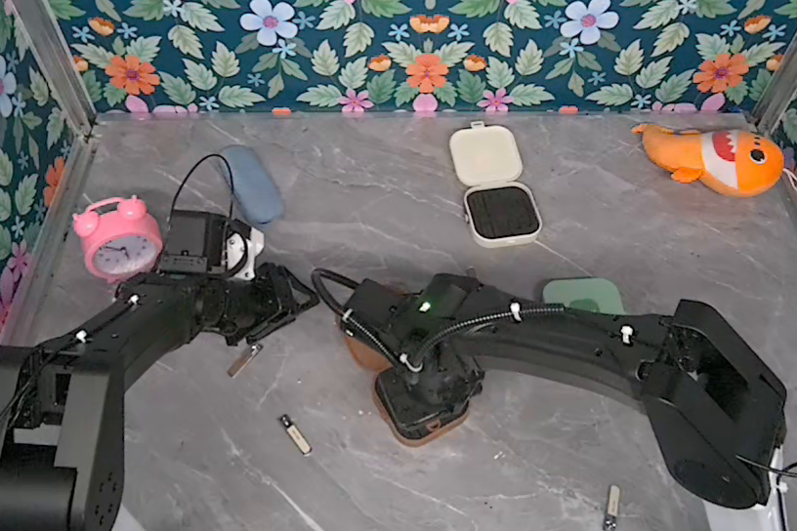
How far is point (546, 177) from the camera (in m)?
1.150
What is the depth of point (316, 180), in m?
1.148
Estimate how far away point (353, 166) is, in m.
1.166
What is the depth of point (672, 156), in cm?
112.9
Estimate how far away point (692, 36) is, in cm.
114.5
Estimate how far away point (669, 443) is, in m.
0.500
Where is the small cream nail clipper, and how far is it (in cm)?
(306, 445), 87.5 cm
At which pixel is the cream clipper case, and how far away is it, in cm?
(501, 210), 109.8 cm
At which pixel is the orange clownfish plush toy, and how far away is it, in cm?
(729, 162), 106.5 cm
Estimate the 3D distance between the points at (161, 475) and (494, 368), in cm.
48.5
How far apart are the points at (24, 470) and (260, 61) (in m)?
0.806
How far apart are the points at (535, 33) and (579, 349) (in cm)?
70.5
